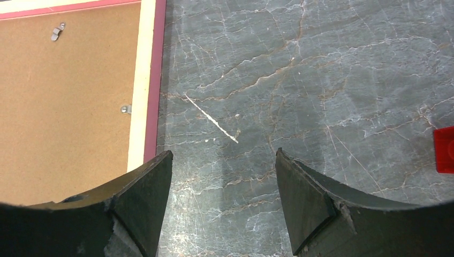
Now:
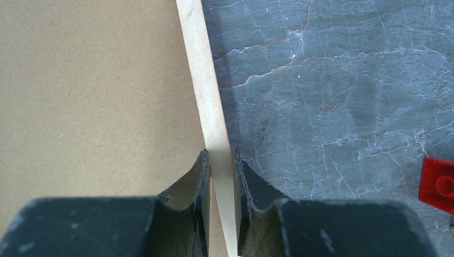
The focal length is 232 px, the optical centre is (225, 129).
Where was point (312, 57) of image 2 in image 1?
[308, 57]
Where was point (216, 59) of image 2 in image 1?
[231, 68]
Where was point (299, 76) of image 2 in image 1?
[299, 73]
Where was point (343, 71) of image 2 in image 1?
[337, 64]
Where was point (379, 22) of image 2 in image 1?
[362, 22]
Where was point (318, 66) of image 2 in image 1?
[315, 63]
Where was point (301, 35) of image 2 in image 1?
[297, 42]
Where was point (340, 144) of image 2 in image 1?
[344, 125]
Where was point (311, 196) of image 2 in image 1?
[325, 174]
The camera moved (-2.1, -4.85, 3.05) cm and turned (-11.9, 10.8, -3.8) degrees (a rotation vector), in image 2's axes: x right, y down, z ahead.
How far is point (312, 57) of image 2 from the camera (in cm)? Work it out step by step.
Match in image 1: (308, 57)
Lens distortion: small
Without the rotation = (308, 57) rotated by (11.9, -10.8, 3.8) degrees = (272, 10)
Shift in y = 10 - 57 = -47 px
Pixels from centre = 10 - 129 = -119 px
Depth = (focal length * move down - pixels from centre * move ahead) / shift = (232 * (-4.85) - (-119) * 3.05) / (-47) = (-1125.2 - (-362.95)) / (-47) = -762.25 / (-47) = 16.2 cm
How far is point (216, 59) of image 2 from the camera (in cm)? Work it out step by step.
Match in image 1: (231, 68)
Lens distortion: small
Without the rotation = (231, 68) rotated by (11.9, -10.8, 3.8) degrees = (192, 11)
Shift in y = 11 - 59 = -48 px
Pixels from centre = 11 - 129 = -118 px
Depth = (focal length * move down - pixels from centre * move ahead) / shift = (232 * (-4.85) - (-118) * 3.05) / (-48) = (-1125.2 - (-359.9)) / (-48) = -765.3 / (-48) = 15.9 cm
